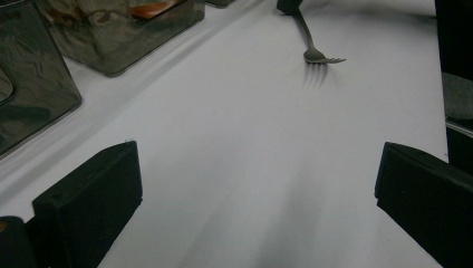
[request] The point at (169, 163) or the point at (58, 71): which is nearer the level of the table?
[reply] The point at (169, 163)
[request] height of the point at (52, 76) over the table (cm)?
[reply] 3.2 cm
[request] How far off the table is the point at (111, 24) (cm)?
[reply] 4.3 cm
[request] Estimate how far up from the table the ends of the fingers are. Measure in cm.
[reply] 5.0 cm
